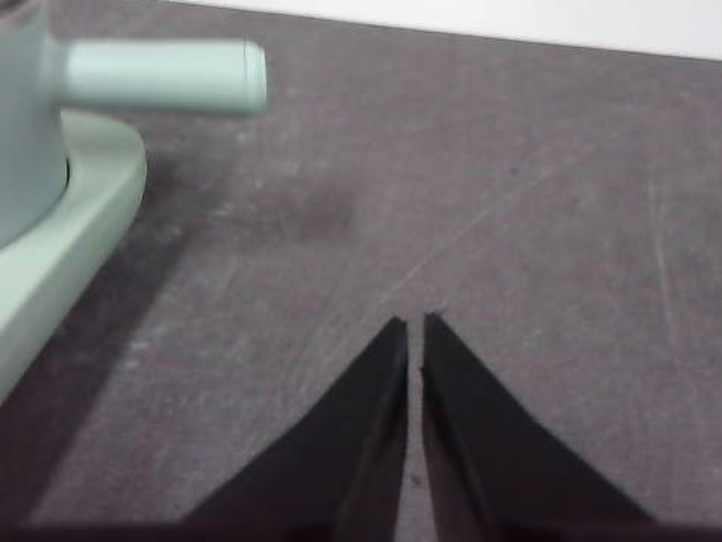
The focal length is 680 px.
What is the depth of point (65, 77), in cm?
26.4
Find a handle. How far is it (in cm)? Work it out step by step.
Position in the image: (206, 76)
Endpoints: (160, 41), (160, 108)
Size in pixels = 108 - 41 = 67 px
Real size: about 2.7 cm
Distance = focal length * real size / size in pixels = 680 * 2.7 / 67 = 27.4 cm
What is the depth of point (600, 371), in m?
0.317
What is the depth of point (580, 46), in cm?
73.6
